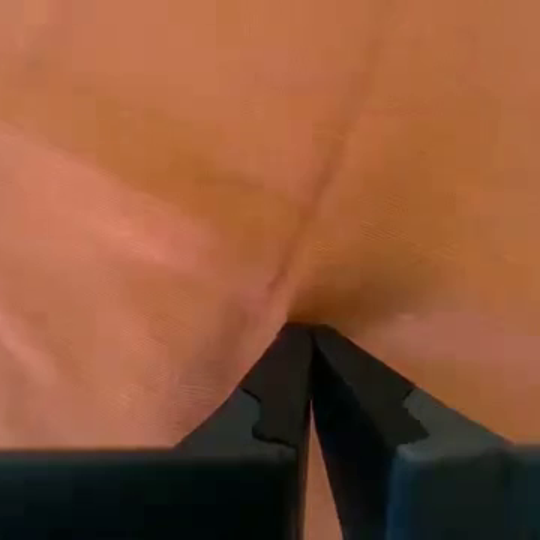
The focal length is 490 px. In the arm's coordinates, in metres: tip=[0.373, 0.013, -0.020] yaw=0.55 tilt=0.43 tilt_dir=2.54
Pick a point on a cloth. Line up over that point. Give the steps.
Cloth: pixel (435, 174)
Where the gripper would land: (309, 350)
Error right in the picture ≈ 0.026 m
Error up in the picture ≈ 0.037 m
Picture right, in the arm's axes = (cos(yaw), sin(yaw)) = (cos(0.55), sin(0.55)) = (0.853, 0.523)
Picture up, in the arm's axes = (-sin(yaw), cos(yaw)) = (-0.523, 0.853)
Move = error right · picture right + error up · picture up = 0.026 · (0.853, 0.523) + 0.037 · (-0.523, 0.853) = (0.003, 0.045) m
Goal = tip + move = (0.373, 0.013) + (0.003, 0.045) = (0.376, 0.058) m
Distance to move = √(0.003² + 0.045²) = 0.045 m
Lined up before the move (within 0.02 m)? 0.045 ≥ 0.02, so no
